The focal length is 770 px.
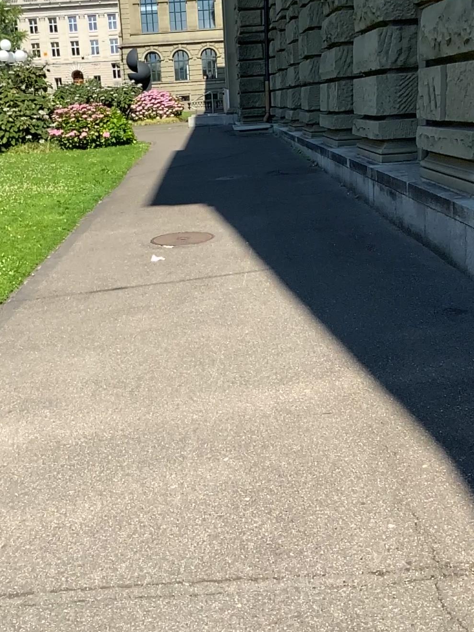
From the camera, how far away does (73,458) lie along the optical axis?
330 cm

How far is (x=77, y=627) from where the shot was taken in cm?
226

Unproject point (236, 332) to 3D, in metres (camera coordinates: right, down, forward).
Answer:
(-0.01, 0.10, 4.73)

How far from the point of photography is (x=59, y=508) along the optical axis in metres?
2.91

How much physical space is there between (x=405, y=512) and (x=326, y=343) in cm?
185

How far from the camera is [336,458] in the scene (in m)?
3.16

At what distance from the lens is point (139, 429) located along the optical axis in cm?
355

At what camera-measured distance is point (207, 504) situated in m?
2.88

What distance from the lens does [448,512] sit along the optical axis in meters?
2.70

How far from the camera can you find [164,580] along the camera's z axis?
8.04 ft

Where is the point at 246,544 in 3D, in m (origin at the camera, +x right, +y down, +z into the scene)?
(0.03, 0.76, 2.62)

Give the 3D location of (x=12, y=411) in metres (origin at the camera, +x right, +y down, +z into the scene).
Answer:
(-1.13, 0.48, 3.84)

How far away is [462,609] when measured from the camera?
2226 millimetres
